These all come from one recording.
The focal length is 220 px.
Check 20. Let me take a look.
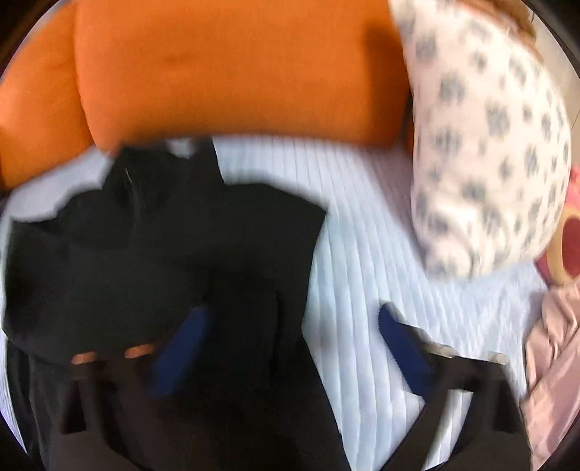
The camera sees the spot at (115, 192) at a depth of 23.6cm.
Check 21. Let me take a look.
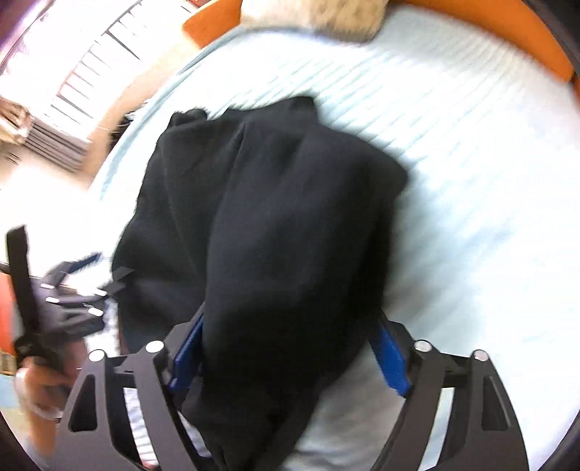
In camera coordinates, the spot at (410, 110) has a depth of 17.2cm.
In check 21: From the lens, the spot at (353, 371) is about 13.1cm away.
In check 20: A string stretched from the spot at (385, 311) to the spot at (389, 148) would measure 32.9cm.
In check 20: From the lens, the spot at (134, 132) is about 27.2cm away.
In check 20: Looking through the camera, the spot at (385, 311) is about 10.2cm away.
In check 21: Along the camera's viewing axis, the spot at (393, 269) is 14.5cm out.
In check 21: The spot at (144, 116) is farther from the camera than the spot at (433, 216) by 32.2cm.
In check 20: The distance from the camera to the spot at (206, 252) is 21.0cm.
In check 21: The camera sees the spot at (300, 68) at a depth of 26.0cm.
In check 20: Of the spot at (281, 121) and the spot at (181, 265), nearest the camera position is the spot at (181, 265).
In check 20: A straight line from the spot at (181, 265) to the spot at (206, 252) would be 2.8cm long.
